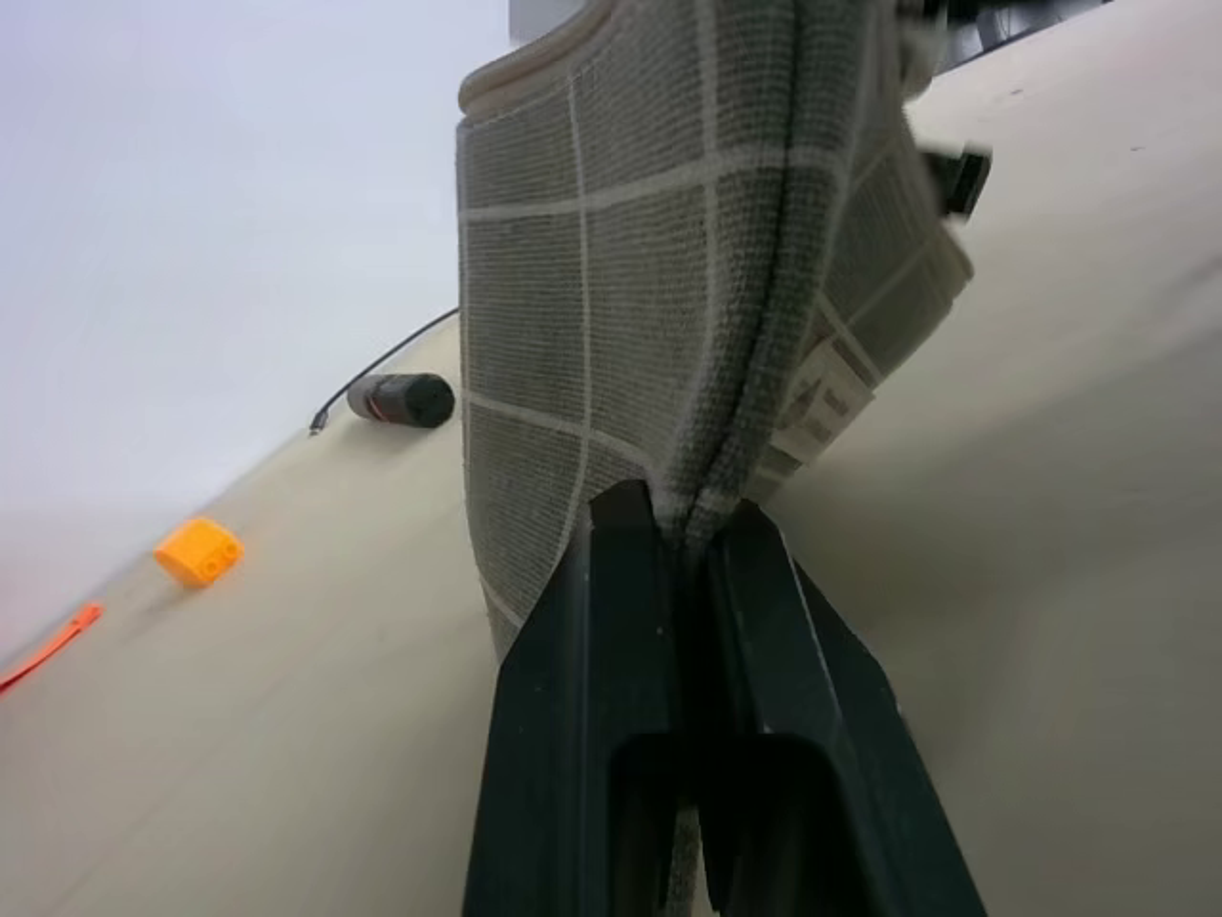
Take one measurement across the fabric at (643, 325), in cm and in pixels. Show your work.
Real span ≈ 10.6 cm
Edges: (463, 330), (942, 317)
Apparent span = √((942 - 463)² + (330 - 317)²) = 479 px
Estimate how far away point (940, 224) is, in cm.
15.0
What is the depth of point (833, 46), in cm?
6.8
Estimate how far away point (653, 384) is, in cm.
10.4
